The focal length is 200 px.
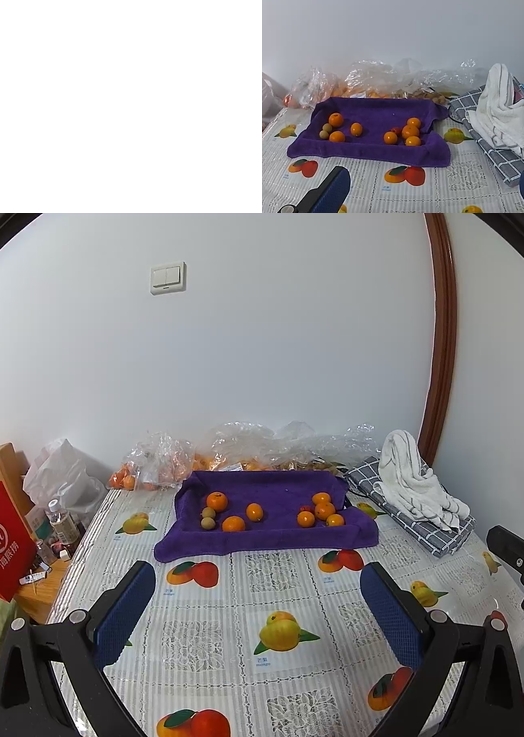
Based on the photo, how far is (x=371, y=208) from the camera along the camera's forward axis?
33.0 centimetres

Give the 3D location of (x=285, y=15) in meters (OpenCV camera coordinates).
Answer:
(-0.438, -0.347, 0.643)

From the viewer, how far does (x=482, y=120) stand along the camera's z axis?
1.431 feet

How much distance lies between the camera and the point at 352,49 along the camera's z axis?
2.213ft

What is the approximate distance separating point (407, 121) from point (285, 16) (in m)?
0.623

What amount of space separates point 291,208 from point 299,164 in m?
0.418

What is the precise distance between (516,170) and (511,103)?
0.166m

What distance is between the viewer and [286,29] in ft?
2.197

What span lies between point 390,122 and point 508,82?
0.326m

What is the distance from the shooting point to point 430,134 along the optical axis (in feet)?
1.452

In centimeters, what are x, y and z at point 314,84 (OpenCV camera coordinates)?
(-27.4, -7.6, 64.9)

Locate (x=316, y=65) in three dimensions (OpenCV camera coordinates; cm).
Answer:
(-30.3, -15.6, 72.8)

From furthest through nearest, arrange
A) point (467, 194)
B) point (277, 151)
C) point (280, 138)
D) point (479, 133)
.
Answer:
point (280, 138), point (277, 151), point (479, 133), point (467, 194)

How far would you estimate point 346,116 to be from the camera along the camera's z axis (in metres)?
0.589

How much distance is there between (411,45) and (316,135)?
40.1 centimetres

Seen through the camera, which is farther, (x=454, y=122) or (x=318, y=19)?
(x=318, y=19)

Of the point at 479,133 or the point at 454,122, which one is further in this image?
the point at 454,122

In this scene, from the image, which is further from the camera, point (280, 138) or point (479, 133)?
point (280, 138)

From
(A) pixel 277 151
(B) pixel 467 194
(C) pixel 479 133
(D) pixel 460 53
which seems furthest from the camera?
(D) pixel 460 53

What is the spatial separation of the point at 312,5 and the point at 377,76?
365mm

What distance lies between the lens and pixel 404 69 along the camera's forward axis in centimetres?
60.7

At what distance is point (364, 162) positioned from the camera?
0.431m

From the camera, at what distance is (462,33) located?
583mm
